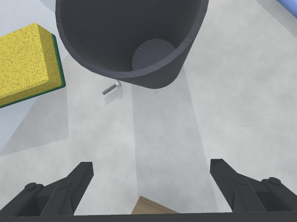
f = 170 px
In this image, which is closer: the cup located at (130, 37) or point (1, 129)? cup located at (130, 37)
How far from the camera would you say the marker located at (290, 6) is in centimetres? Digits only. 14.4
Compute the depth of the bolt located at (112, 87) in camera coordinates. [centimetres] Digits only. 17.5
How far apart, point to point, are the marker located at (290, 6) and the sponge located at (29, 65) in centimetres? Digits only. 24.6
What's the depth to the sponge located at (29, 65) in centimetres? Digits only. 16.8
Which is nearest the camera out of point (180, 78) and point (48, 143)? point (180, 78)
